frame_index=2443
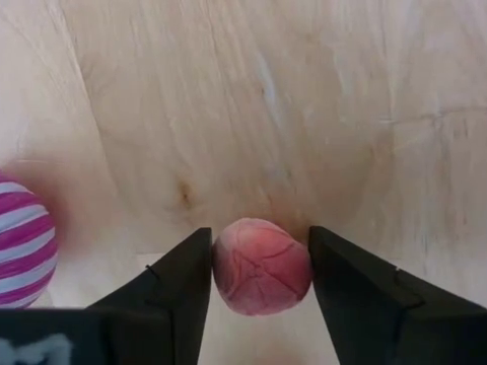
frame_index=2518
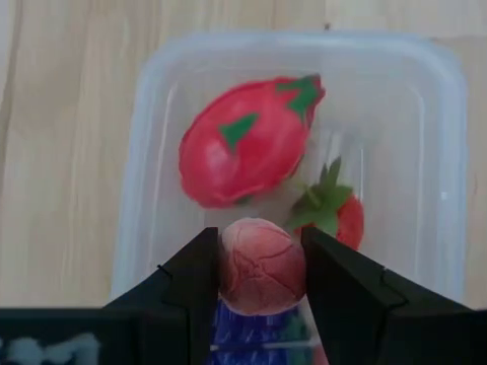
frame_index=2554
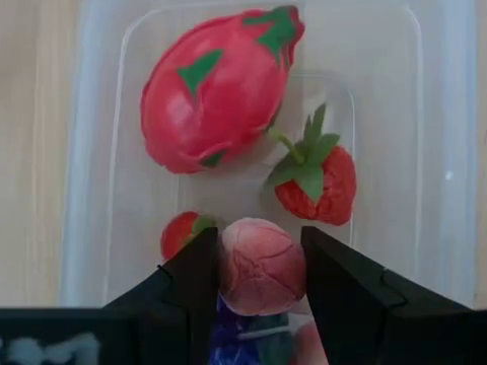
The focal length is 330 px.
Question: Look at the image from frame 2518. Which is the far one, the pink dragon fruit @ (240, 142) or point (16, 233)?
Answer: I think point (16, 233).

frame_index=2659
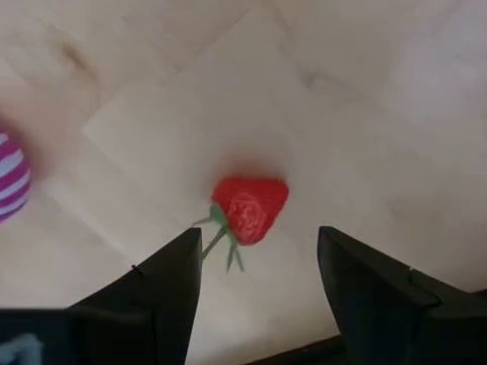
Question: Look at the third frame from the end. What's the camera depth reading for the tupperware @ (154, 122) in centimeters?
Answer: About 14.2 cm from the camera.

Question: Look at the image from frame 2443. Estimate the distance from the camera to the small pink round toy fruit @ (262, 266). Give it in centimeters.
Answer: The depth is 9.1 cm.

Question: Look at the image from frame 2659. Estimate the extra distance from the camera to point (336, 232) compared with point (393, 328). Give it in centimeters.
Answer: Around 3.4 cm deeper.

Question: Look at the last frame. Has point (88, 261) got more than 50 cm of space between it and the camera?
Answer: No.

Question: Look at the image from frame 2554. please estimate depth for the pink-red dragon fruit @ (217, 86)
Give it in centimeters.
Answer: The pink-red dragon fruit @ (217, 86) sits about 10.9 cm away.

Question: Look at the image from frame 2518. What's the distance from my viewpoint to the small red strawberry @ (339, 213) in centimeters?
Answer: Roughly 13.9 cm from the viewpoint.

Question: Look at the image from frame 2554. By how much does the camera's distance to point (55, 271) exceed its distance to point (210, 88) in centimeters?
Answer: Approximately 5.4 cm.

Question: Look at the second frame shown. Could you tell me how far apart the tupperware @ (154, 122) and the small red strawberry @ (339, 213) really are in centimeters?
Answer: 8.8 cm or so.

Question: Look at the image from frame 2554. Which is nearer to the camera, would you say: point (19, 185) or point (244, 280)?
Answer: Point (244, 280) is nearer.

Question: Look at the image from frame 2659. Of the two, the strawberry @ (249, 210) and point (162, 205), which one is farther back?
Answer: Point (162, 205) lies farther out.

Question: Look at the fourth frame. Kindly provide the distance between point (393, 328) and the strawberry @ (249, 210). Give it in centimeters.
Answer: I'd say 8.1 cm.

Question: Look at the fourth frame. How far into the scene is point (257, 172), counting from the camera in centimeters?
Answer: Its depth is about 15.8 cm.

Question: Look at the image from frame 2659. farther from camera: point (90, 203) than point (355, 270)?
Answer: Yes.

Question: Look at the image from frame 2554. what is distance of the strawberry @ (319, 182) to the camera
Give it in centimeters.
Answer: It's about 11.7 cm away.

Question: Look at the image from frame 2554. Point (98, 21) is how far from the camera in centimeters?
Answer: Maybe 16.7 cm.

